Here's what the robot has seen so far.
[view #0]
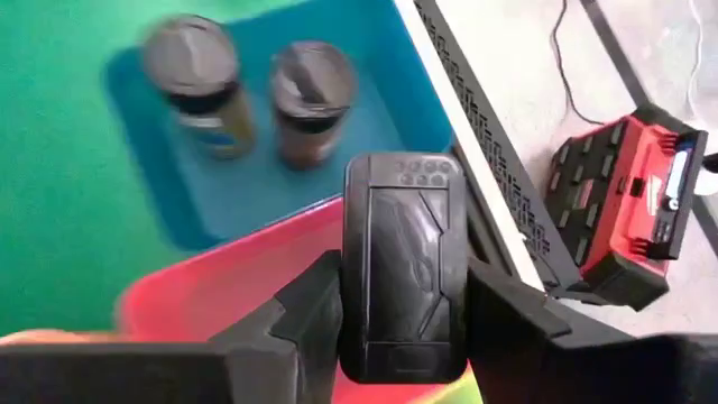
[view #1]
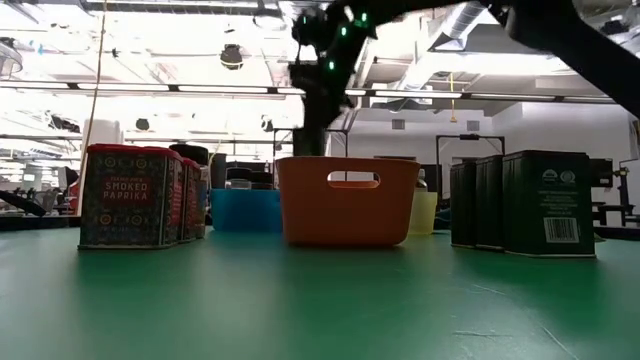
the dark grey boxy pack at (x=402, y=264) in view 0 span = 5cm
